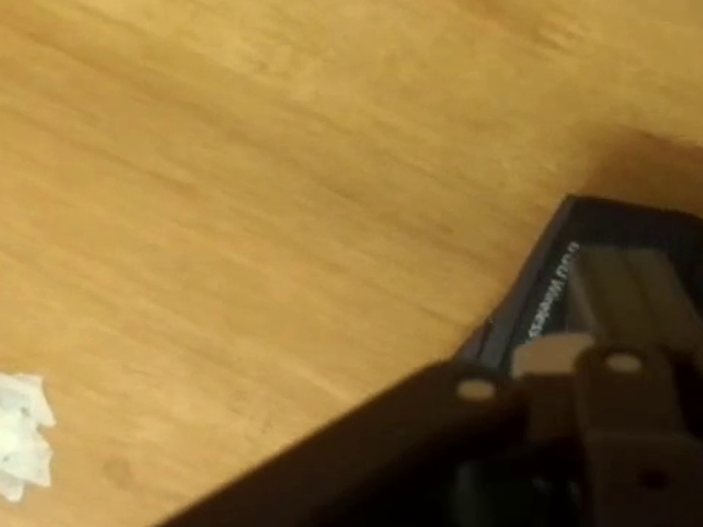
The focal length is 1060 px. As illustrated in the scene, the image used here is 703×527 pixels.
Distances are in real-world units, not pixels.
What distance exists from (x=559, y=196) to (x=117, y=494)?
0.147 meters

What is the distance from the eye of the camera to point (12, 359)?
0.278m

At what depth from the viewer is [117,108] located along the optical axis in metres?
0.237

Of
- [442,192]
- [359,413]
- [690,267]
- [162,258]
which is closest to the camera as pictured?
[359,413]

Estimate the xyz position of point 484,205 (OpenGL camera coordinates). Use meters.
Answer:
(0.028, 0.012, -0.221)

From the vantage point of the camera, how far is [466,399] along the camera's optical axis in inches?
4.67

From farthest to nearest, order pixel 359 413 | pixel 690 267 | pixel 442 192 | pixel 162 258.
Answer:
pixel 162 258, pixel 442 192, pixel 690 267, pixel 359 413

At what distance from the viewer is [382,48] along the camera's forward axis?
21.3 centimetres

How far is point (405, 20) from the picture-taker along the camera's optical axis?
0.686 ft

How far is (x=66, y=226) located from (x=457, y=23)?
0.353 feet

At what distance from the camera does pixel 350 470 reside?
107 millimetres

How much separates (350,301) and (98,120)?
0.228 feet

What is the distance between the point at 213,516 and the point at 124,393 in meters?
0.176

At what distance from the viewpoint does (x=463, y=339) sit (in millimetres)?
237

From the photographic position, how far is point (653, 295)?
14.7 centimetres

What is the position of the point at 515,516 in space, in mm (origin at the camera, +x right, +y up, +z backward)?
(19, -30, -125)

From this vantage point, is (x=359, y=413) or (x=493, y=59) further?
(x=493, y=59)

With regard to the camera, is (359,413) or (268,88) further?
(268,88)

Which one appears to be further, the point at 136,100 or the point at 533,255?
the point at 136,100

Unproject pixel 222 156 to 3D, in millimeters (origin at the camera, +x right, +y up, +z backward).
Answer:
(-28, 24, -235)

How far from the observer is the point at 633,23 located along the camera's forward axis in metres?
0.196

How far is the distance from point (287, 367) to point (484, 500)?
0.135m

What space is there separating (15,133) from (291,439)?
0.321 ft
